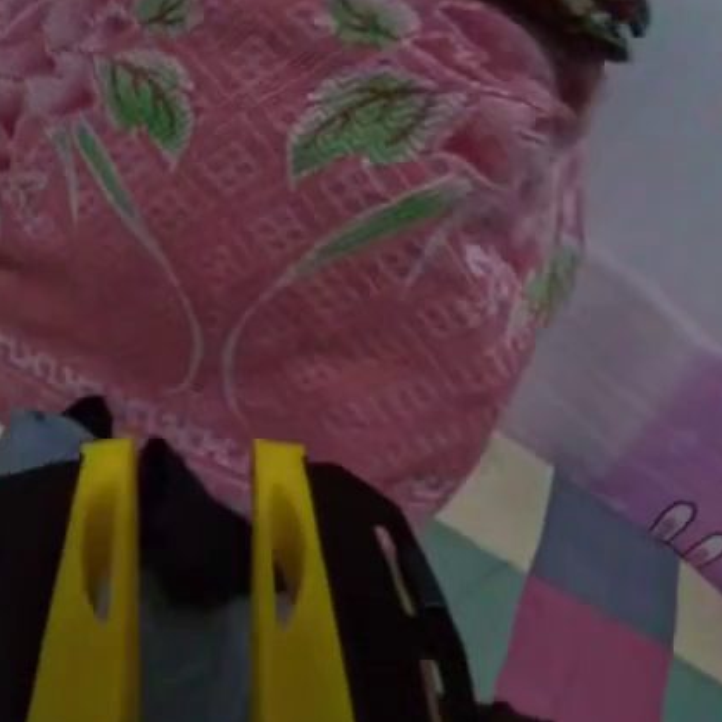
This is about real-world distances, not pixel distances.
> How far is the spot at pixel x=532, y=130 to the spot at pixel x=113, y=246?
about 34.0 cm
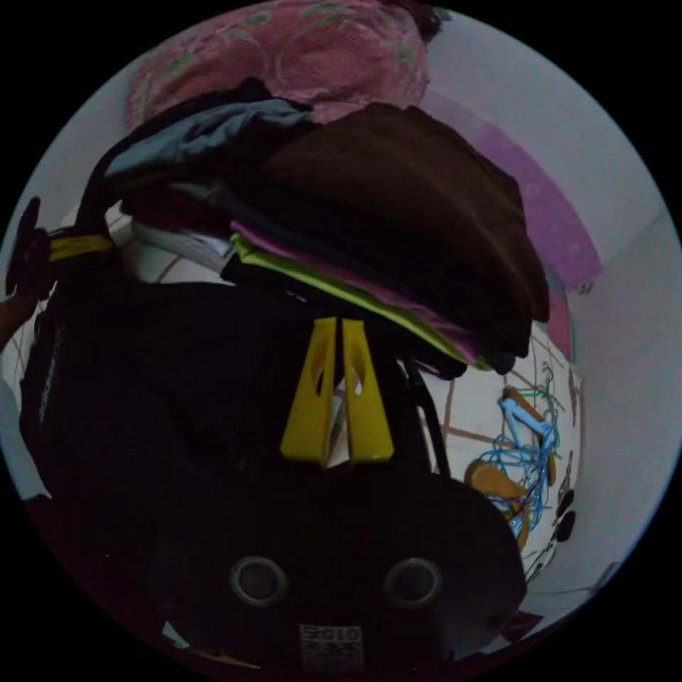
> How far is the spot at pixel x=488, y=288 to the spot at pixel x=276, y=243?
about 20.5 cm
